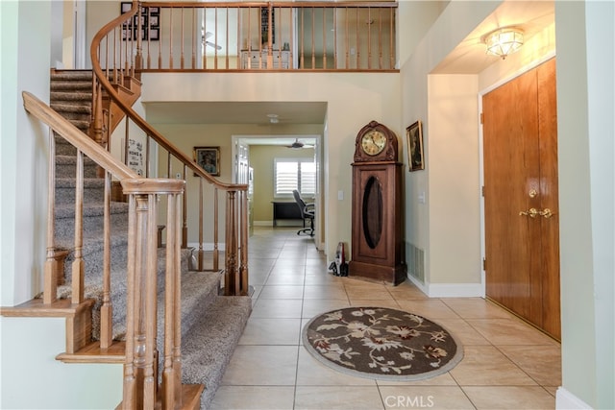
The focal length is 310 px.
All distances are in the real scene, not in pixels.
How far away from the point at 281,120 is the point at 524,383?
4.52 metres

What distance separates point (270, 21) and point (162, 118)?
2244 mm

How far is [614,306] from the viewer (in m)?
1.21

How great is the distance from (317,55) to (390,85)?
4111mm

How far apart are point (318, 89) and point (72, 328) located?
358 cm

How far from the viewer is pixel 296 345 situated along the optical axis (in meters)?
2.03

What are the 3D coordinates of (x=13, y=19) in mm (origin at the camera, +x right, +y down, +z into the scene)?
(-1284, -811, 1341)

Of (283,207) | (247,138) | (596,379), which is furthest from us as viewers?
(283,207)

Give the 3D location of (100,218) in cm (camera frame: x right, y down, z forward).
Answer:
(-147, 10, 218)

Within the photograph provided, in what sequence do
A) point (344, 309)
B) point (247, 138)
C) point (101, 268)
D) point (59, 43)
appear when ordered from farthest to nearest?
point (247, 138) > point (59, 43) > point (344, 309) > point (101, 268)

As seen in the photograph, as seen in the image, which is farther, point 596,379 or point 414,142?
point 414,142

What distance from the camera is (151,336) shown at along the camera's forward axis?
1.11m

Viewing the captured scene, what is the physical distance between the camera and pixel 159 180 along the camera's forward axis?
3.59 ft

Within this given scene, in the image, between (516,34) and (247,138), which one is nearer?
(516,34)

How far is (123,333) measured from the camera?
4.58 ft

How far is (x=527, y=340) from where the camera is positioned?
2094mm

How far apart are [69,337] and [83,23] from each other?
18.0 ft

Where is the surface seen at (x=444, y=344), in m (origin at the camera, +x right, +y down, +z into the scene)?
(0.91, 0.92, 2.03)

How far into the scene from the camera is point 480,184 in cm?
298

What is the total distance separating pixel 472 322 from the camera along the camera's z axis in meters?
2.41

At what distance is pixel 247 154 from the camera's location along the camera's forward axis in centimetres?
685

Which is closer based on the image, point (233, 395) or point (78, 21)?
point (233, 395)

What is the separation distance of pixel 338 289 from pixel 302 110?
105 inches
